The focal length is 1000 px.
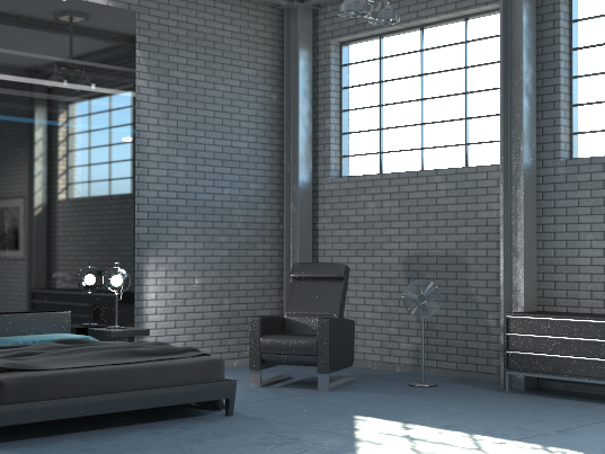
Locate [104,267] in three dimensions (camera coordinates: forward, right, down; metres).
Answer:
(9.21, -1.84, 0.38)

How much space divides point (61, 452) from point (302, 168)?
18.1 ft

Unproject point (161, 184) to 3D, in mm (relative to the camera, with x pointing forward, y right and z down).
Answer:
(9869, -1398, -425)

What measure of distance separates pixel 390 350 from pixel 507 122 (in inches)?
105

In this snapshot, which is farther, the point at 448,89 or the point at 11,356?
the point at 448,89

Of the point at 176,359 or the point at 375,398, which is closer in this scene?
the point at 176,359

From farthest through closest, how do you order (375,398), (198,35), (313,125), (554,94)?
(313,125) > (198,35) > (554,94) > (375,398)

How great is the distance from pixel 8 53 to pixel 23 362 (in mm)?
3271

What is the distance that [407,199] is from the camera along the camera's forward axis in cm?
1005

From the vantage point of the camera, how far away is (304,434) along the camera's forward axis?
6.50m

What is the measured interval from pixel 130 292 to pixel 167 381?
2.70m

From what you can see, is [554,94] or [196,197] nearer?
[554,94]

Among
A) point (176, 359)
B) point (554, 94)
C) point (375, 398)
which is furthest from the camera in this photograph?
point (554, 94)

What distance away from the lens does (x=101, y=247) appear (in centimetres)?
920

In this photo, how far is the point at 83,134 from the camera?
9.08m

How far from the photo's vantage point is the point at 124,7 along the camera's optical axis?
31.5 ft

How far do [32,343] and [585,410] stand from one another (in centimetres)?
434

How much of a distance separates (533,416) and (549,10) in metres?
3.70

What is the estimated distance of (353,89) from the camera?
10.9 m

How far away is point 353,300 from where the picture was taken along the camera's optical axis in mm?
10544

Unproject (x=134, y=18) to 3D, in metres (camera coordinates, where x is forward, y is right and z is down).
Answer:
(9.50, -1.60, -1.99)

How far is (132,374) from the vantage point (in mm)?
6651

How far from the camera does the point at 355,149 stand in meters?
10.8
